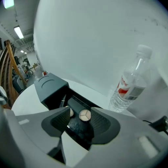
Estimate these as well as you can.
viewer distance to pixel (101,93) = 255 mm
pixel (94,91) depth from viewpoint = 277 mm
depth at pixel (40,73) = 2452 mm
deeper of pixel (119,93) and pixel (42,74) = Pixel (42,74)
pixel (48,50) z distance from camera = 464 mm
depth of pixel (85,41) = 160 mm
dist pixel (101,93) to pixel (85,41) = 255 mm
